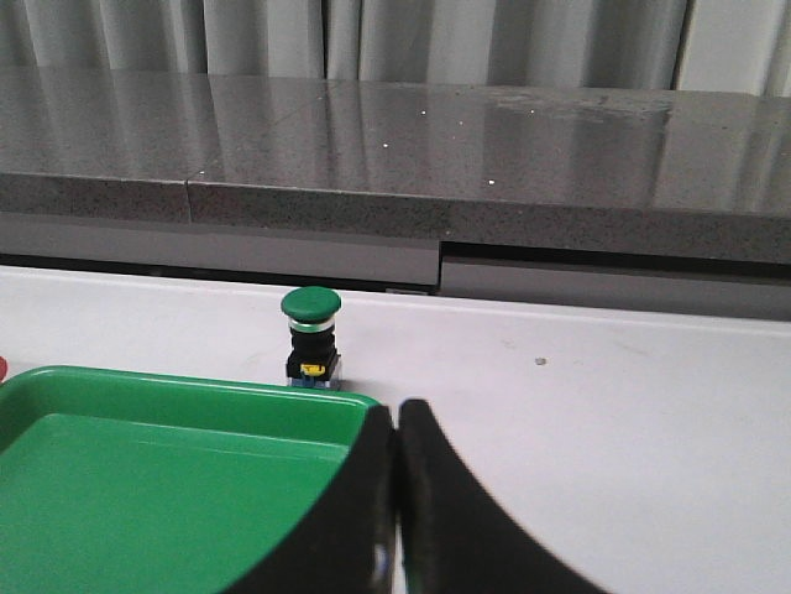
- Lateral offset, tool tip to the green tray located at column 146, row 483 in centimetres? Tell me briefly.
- Something like 14.4 cm to the left.
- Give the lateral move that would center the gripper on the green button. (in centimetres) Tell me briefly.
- It's 5.7 cm to the left.
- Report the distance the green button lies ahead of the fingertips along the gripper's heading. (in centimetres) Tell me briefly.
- 26.0 cm forward.
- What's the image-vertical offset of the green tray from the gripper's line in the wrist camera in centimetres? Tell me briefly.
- That's 15.9 cm down, gripper frame.
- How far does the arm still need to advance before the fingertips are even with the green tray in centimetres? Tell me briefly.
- It's 18.9 cm.
